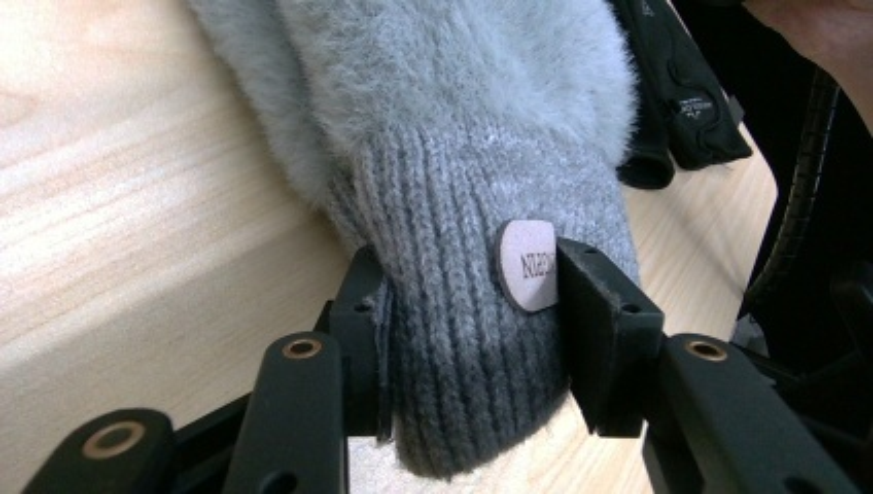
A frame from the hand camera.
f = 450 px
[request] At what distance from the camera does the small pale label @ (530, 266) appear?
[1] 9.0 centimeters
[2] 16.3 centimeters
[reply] 1
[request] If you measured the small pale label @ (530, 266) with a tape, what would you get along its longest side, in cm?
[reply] 1.9 centimeters
